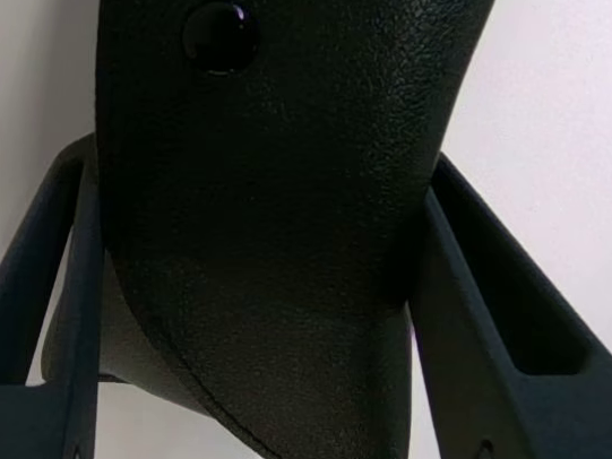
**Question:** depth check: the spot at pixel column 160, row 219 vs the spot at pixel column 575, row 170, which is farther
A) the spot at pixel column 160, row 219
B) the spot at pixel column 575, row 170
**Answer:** B

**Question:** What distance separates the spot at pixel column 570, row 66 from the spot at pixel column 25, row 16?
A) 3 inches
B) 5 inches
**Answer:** B

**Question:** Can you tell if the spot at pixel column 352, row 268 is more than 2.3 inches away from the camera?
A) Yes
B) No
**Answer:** A

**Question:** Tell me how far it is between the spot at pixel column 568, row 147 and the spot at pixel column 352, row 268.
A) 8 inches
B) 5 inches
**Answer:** B

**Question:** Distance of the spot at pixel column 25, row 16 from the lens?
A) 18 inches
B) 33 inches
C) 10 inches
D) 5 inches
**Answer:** D

